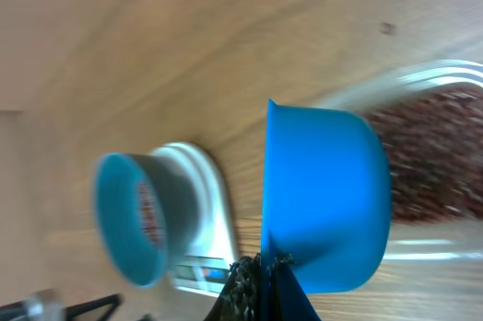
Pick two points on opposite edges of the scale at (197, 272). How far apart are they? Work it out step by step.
True size ≈ 21.9 cm
Edges: (185, 143), (207, 295)
Size in pixels = √((207 − 185)² + (295 − 143)²) = 154 px
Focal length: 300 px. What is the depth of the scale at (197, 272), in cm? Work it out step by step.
Depth = focal length × true size ÷ size in pixels = 300 × 21.9 ÷ 154 = 42.7 cm
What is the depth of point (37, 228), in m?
0.950
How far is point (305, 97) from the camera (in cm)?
30.6
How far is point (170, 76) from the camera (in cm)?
43.6
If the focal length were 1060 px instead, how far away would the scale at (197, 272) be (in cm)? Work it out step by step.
Depth = focal length × true size ÷ size in pixels = 1060 × 21.9 ÷ 154 = 150.7 cm
